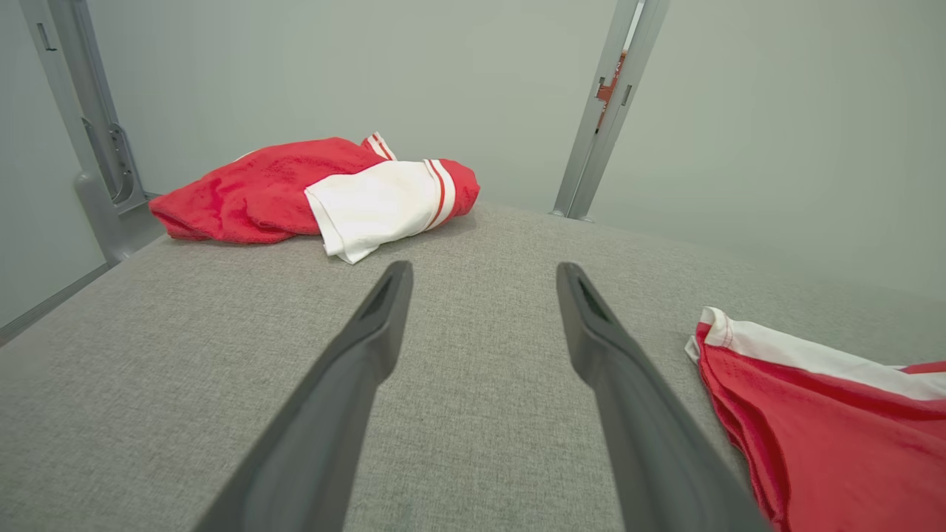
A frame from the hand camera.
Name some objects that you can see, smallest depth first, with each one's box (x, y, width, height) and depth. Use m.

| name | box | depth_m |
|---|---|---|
| red and white cloth | [150, 133, 329, 111] | 0.306 |
| red and white cloth | [305, 160, 173, 104] | 0.319 |

